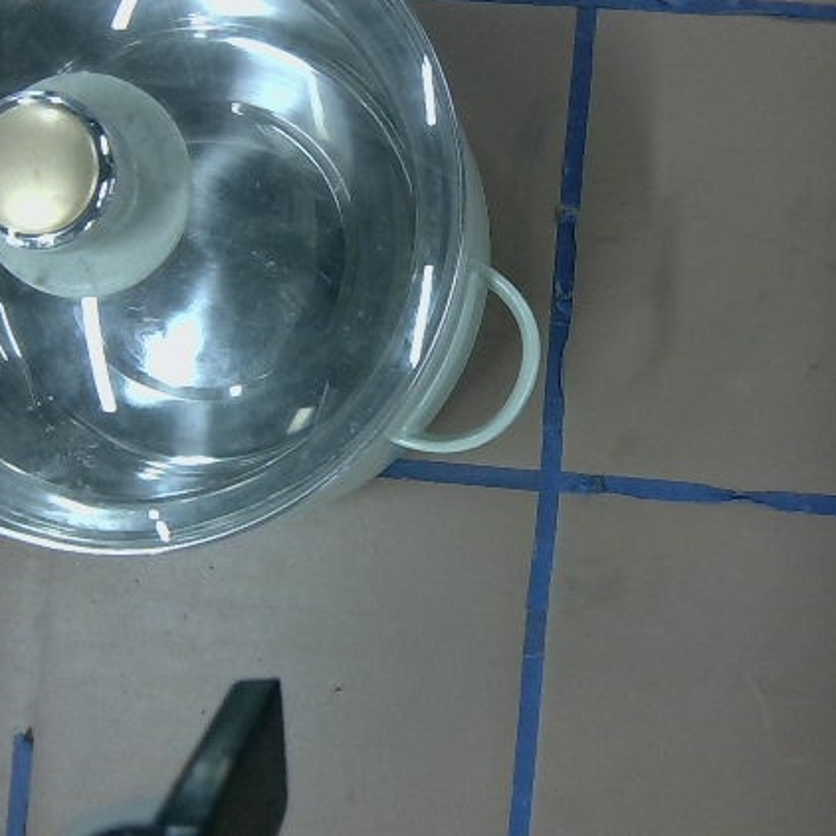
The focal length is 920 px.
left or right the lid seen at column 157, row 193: left
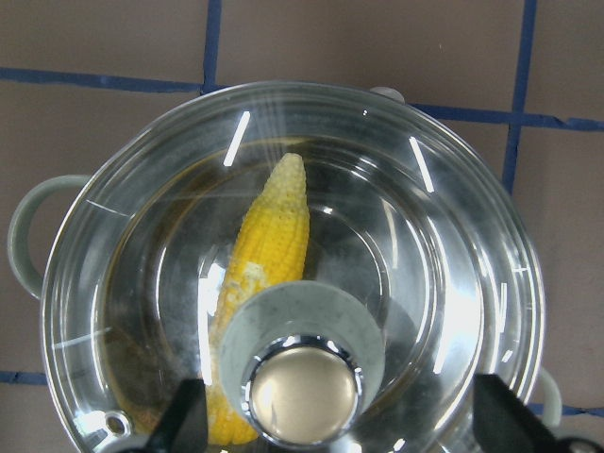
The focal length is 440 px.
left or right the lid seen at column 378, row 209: right
